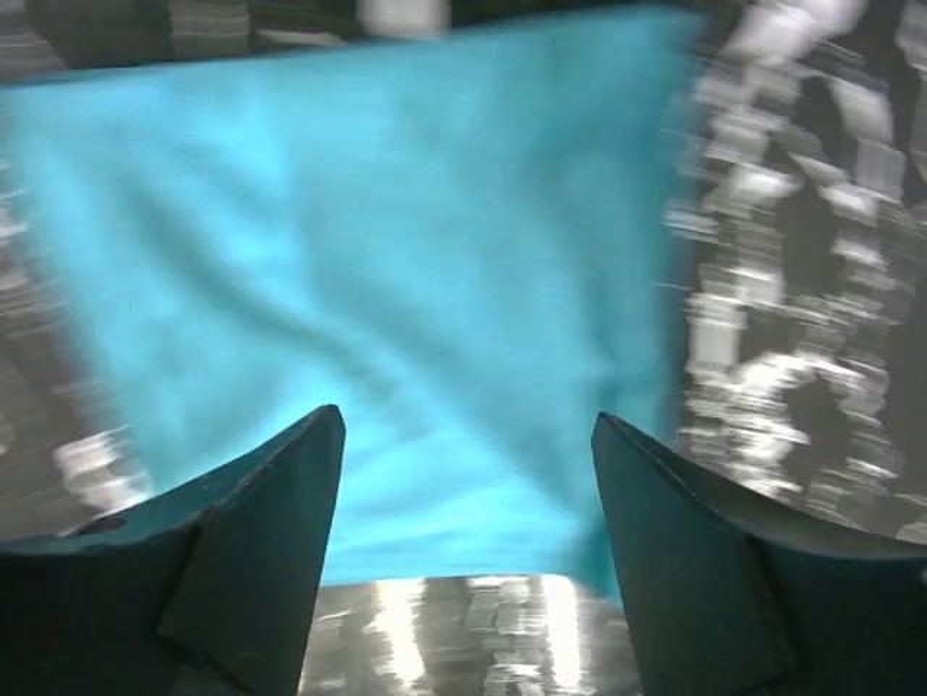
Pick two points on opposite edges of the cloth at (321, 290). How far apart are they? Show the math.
Real size ≈ 25.7 cm
Edge pixels: (59, 284), (677, 300)
Apparent size = √((677 - 59)² + (300 - 284)²) = 618 px
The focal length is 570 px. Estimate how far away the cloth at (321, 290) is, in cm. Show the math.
Depth = focal length × real size / apparent size = 570 × 25.7 / 618 = 23.7 cm
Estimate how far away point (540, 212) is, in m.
0.214
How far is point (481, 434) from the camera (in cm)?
25.2
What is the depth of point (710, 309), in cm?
22.5
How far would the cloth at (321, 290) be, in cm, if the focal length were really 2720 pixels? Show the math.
Depth = focal length × real size / apparent size = 2720 × 25.7 / 618 = 113.1 cm
